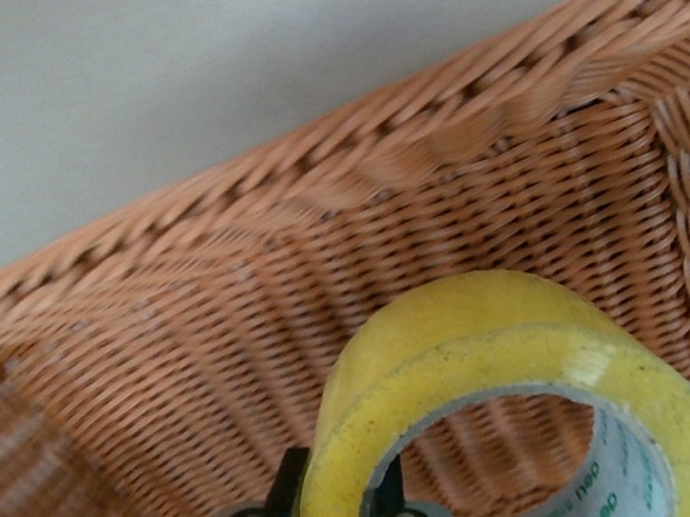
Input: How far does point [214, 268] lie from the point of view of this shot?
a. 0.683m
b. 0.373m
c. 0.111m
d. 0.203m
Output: d. 0.203m
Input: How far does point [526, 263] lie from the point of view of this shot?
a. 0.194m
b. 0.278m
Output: a. 0.194m
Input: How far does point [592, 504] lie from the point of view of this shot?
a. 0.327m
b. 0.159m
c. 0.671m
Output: b. 0.159m
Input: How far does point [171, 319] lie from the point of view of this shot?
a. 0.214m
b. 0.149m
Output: a. 0.214m
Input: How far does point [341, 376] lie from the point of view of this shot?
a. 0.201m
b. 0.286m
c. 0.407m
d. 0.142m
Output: d. 0.142m
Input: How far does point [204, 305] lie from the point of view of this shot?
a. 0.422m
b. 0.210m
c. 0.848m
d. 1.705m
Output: b. 0.210m
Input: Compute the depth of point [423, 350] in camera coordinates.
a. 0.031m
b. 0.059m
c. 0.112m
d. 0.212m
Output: c. 0.112m
